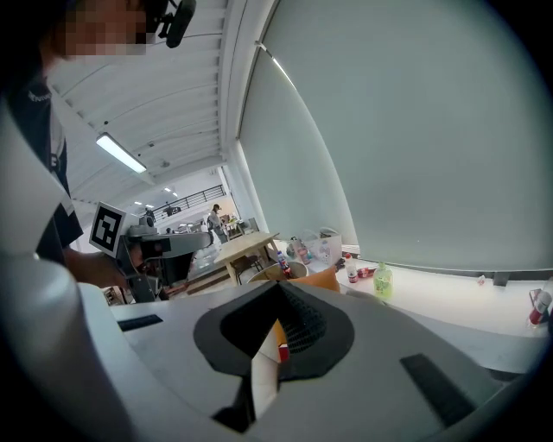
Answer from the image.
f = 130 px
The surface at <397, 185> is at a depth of forty-six centimetres.
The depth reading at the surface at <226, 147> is two hundred sixty centimetres.
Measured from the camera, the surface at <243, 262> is one hundred eighty-six centimetres away.
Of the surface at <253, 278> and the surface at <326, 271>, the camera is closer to the surface at <326, 271>.
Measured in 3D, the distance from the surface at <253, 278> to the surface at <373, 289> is one hundred nine centimetres.
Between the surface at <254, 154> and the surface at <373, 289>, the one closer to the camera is the surface at <373, 289>.
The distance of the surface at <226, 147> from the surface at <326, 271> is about three hundred two centimetres.
